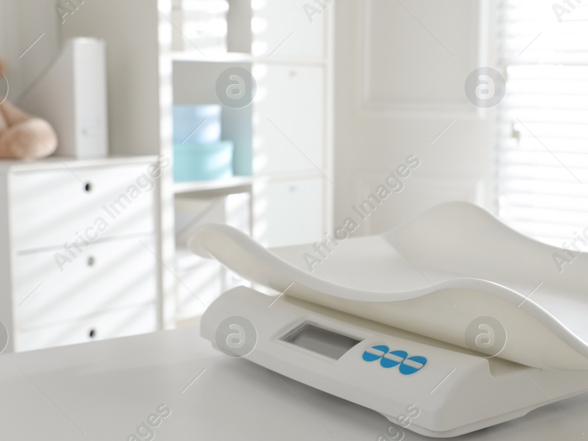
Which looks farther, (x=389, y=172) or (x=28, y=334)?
(x=389, y=172)

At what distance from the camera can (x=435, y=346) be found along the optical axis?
86 centimetres

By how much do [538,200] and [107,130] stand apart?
4.98 feet

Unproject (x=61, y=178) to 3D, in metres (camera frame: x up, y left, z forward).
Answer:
(0.11, 0.62, 2.28)

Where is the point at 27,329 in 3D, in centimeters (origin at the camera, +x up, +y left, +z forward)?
(-28, 70, 224)

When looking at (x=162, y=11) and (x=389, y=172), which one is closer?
(x=162, y=11)

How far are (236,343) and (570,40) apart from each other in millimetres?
2193

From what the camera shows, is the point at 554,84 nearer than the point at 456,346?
No

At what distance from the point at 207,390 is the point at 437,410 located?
1.00ft

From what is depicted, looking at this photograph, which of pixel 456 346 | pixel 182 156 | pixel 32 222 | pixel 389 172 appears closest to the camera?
pixel 456 346

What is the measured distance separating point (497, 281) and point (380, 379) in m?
0.38

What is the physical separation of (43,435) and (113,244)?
1.61m

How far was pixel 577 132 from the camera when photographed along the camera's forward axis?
2.82m

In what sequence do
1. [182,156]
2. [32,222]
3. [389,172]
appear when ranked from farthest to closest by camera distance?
[389,172] > [182,156] > [32,222]

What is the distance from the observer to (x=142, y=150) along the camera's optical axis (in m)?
2.58

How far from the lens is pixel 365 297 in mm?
864

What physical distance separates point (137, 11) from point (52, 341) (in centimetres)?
100

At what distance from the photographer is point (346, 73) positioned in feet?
11.3

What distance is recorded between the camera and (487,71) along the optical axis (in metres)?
3.05

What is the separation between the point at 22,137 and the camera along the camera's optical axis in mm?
2354

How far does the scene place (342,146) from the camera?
3.50 m

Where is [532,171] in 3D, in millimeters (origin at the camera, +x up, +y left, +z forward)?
(179, -874, 2970)

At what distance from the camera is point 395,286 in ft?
3.61
